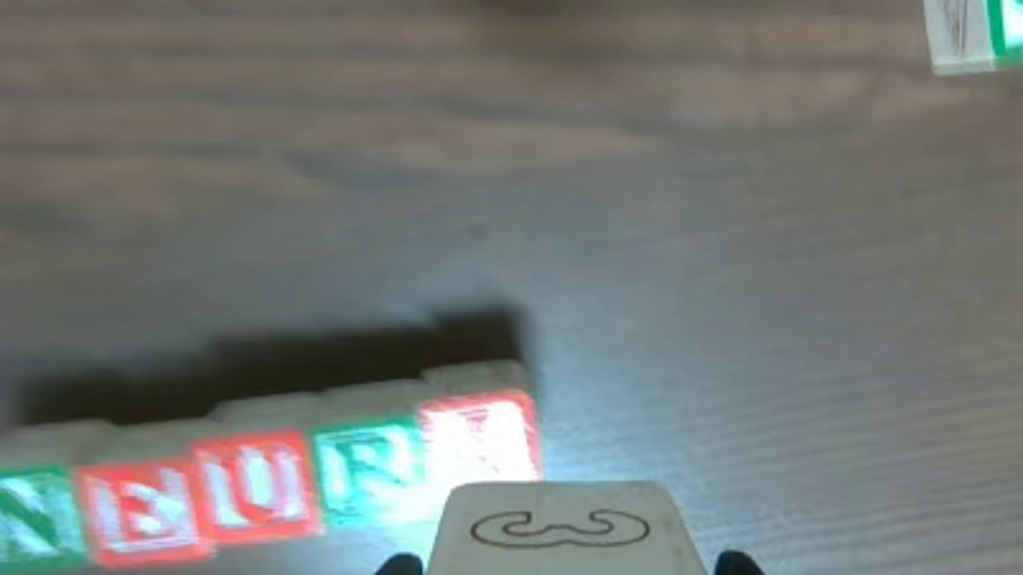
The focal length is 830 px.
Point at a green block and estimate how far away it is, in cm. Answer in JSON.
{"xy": [19, 502], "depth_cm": 21.4}
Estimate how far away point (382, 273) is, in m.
0.240
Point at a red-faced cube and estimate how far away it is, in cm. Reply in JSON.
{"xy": [255, 466], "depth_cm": 21.8}
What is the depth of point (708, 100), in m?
0.238
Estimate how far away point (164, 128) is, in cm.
22.5
